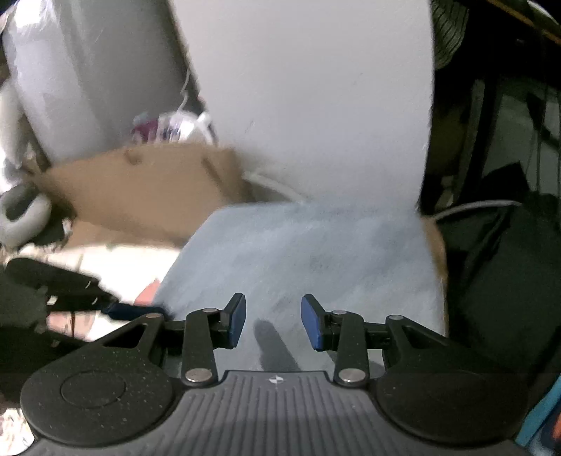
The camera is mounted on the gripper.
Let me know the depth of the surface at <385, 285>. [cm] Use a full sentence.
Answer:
Seen from the camera, the surface at <385, 285> lies at a depth of 20.0cm.
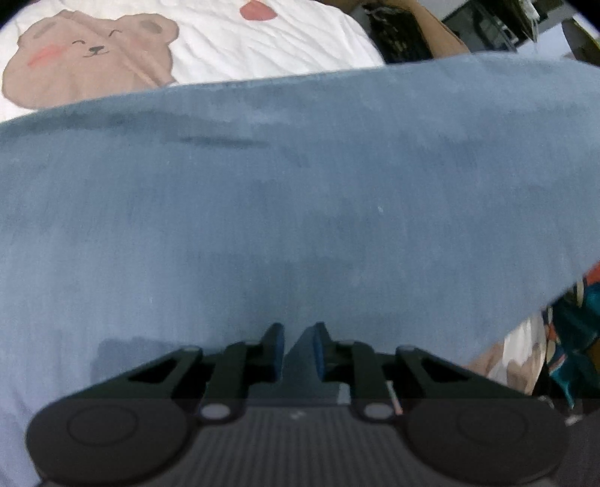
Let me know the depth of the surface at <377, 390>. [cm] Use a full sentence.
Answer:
Seen from the camera, the surface at <377, 390> lies at a depth of 6.8cm.
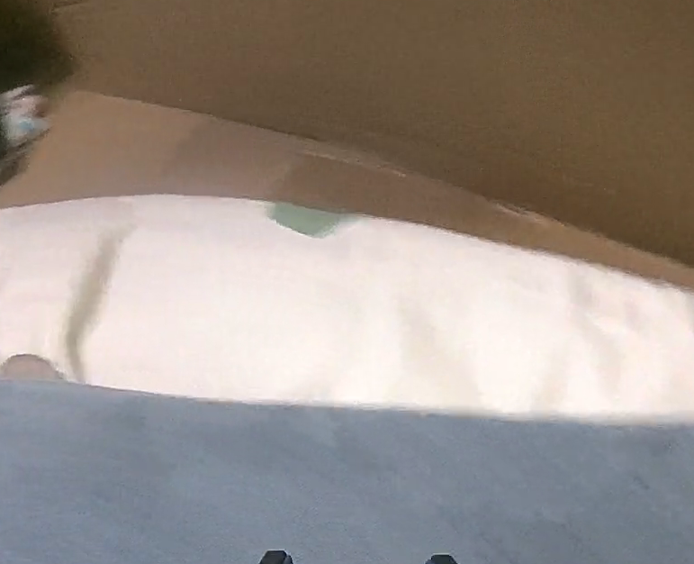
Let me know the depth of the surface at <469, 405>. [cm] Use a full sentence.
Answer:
Seen from the camera, the surface at <469, 405> lies at a depth of 21.6cm.
